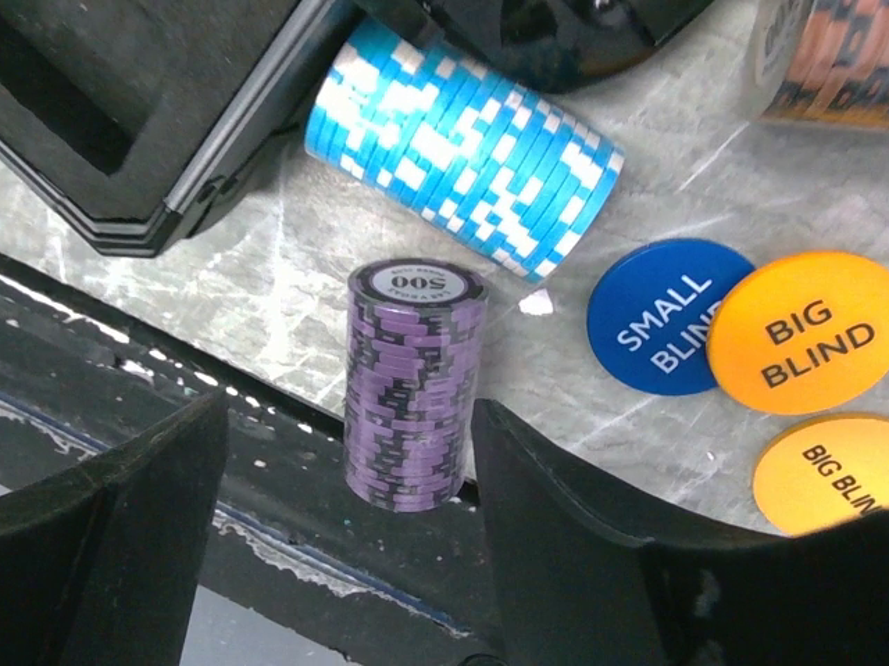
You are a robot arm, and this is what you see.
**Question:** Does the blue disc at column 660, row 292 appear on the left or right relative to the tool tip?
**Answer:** Right.

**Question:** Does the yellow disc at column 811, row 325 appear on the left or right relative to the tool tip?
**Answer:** Right.

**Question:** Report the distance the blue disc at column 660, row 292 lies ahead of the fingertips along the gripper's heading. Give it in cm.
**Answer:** 3.6 centimetres ahead.

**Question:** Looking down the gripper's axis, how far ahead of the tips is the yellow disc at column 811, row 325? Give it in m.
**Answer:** Approx. 0.023 metres.

